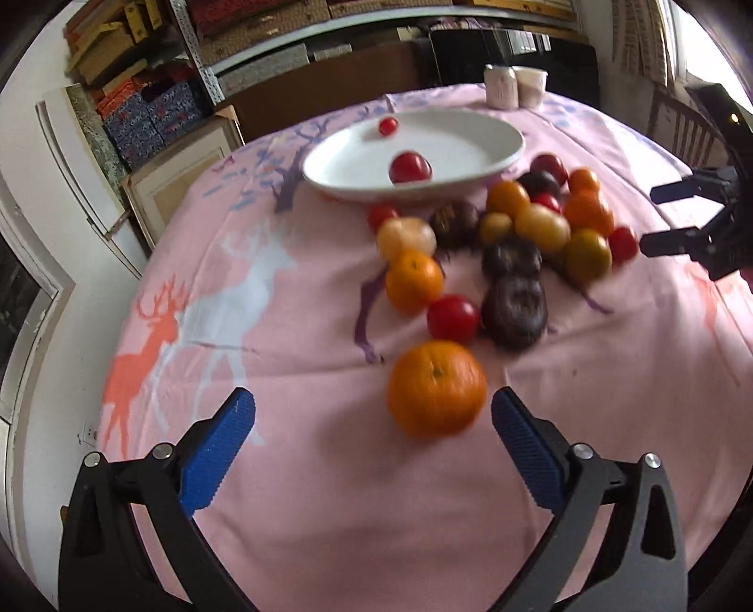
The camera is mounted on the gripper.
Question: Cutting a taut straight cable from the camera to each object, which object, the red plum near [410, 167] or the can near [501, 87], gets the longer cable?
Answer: the can

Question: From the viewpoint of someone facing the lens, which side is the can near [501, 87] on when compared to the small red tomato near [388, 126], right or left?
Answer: left

